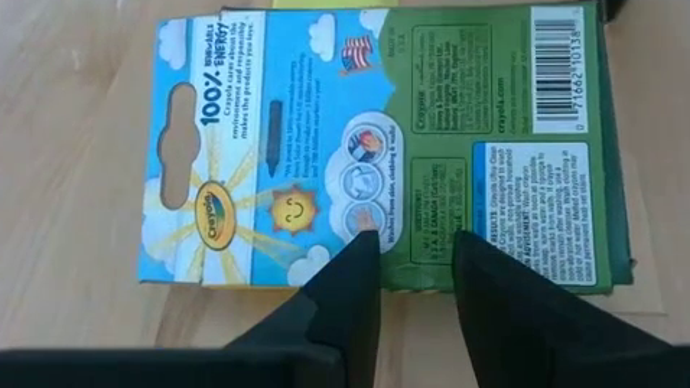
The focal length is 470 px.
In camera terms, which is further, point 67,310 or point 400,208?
point 67,310

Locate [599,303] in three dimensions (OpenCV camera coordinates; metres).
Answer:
(0.067, 0.029, 0.120)

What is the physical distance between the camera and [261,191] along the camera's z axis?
115 millimetres

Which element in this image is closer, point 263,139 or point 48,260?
point 263,139

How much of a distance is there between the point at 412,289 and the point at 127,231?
92 millimetres

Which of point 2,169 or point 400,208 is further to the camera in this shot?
point 2,169

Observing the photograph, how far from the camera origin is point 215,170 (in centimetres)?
11.8

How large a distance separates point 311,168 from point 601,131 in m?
0.069

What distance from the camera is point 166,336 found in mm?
133

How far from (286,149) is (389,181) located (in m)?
0.026

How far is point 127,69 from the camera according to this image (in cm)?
17.8

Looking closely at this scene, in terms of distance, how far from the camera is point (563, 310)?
0.218ft

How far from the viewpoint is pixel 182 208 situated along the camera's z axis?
12.0 cm

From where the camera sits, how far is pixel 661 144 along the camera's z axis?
13.6cm

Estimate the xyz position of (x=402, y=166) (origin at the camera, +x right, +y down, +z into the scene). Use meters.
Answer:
(0.014, -0.007, 0.111)

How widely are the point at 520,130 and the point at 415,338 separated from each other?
0.060m

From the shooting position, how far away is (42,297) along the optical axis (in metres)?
0.143
